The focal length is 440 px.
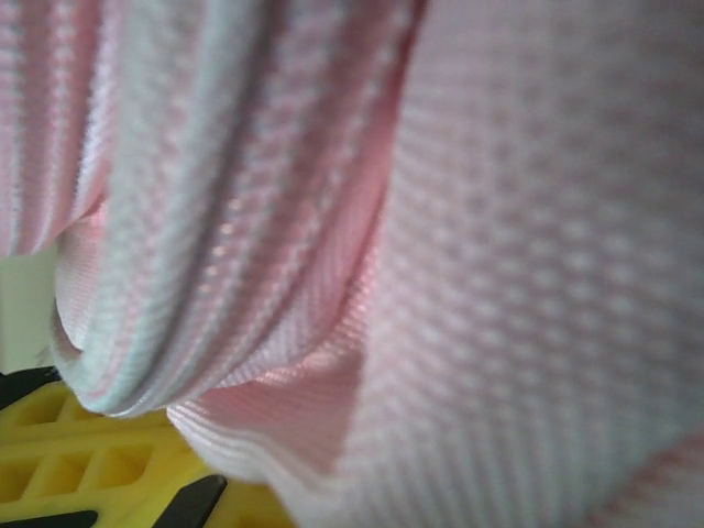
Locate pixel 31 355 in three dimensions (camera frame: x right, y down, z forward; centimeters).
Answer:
(-45.9, 12.5, 61.6)

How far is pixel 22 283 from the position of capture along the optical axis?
613mm

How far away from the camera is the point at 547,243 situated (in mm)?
46

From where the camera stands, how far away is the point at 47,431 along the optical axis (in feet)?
0.33

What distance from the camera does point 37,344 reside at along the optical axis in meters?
0.61

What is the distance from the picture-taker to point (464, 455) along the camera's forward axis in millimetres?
54

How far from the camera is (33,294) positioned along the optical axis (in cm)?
61.9

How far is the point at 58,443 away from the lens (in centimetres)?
9.7

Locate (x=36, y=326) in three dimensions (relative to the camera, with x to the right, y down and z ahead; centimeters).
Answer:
(-45.4, 8.3, 62.1)

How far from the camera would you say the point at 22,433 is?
9.9 centimetres

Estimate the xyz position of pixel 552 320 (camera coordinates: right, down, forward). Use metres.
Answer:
(0.022, 0.006, 0.048)

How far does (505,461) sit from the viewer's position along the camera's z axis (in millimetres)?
53

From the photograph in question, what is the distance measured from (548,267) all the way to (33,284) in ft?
2.45
